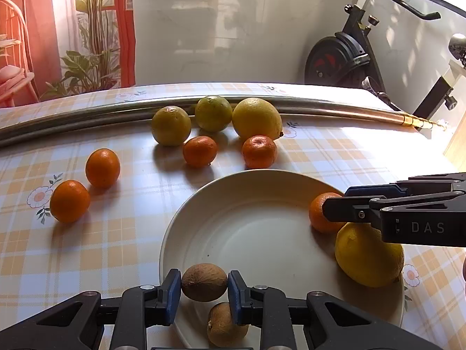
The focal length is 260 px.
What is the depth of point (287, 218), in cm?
23.0
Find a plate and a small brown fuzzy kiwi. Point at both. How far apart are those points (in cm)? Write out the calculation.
Plate: at (247, 221), depth ≈ 22.5 cm
Small brown fuzzy kiwi: at (204, 281), depth ≈ 14.2 cm
Gap across the image ≈ 4.9 cm
Depth gap = 22.5 - 14.2 = 8.3 cm
Total distance = sqrt(gap across the image^2 + depth gap^2) = sqrt(4.9^2 + 8.3^2) = 9.6 cm
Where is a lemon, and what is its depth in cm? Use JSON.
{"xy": [373, 262], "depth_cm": 15.7}
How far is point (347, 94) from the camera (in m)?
0.498
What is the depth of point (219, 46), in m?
1.213
